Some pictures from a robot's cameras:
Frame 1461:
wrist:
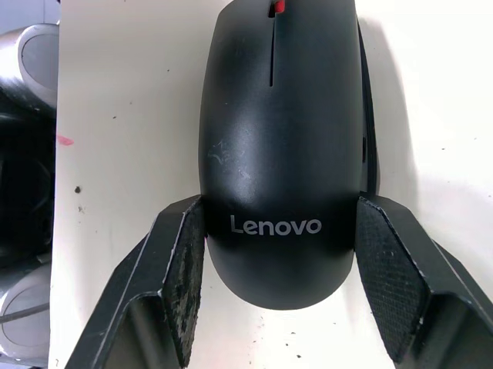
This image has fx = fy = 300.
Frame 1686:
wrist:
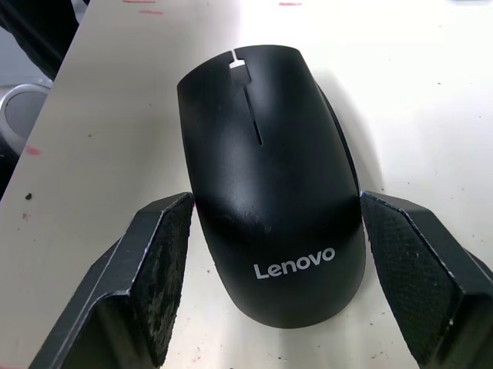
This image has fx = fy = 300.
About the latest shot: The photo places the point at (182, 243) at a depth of 9.3 cm.
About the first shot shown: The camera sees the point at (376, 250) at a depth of 7.5 cm.
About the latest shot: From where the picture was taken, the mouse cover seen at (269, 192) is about 9.8 cm away.
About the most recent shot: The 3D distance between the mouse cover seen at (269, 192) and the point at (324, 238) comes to 2.2 cm.
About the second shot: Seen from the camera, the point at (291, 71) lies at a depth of 12.5 cm.
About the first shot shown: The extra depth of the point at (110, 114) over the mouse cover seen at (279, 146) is 6.5 cm.
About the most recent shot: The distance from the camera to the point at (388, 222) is 8.3 cm.
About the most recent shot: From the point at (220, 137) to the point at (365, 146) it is 7.3 cm.
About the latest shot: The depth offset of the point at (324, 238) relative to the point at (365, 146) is -4.8 cm.
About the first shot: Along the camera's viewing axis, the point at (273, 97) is 8.8 cm out.
